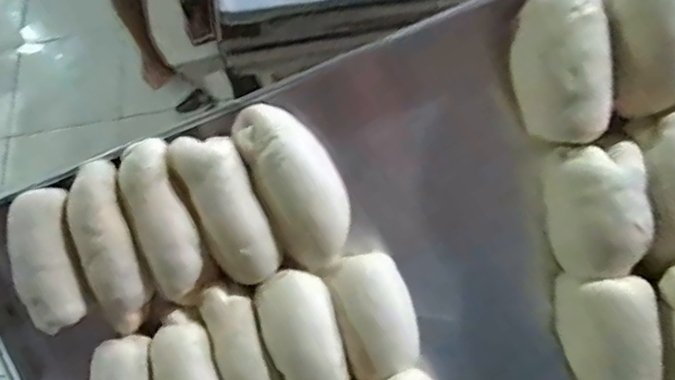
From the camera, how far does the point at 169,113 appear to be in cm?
181.2

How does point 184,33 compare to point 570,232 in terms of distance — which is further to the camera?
point 184,33

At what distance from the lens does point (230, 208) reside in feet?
1.33

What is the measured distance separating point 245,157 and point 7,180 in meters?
1.56

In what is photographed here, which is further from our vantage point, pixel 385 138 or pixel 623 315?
pixel 385 138

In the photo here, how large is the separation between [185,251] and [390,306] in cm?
15.5

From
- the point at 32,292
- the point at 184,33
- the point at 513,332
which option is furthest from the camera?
the point at 184,33

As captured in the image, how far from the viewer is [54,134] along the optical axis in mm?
1615

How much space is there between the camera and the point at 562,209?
1.468 ft

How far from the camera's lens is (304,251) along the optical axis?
1.408 feet

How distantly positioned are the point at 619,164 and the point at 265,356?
0.907 ft

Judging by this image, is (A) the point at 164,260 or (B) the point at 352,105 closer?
(A) the point at 164,260

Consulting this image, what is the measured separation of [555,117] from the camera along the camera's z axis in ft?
1.41

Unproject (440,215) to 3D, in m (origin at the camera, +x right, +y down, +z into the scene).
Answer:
(0.094, 0.026, 0.593)

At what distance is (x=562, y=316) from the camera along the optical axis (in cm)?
47.1

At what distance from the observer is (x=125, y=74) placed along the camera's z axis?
1884 millimetres

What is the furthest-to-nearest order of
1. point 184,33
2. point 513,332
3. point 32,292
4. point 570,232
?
1. point 184,33
2. point 513,332
3. point 570,232
4. point 32,292

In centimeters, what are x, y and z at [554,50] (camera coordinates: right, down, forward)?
(13.3, -8.9, 41.0)

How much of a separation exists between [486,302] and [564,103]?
232 millimetres

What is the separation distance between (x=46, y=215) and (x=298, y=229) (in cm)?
18.4

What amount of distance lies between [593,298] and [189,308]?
0.29 metres

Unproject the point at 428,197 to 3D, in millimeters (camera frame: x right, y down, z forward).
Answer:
(83, 8, 595)

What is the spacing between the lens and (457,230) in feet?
1.94
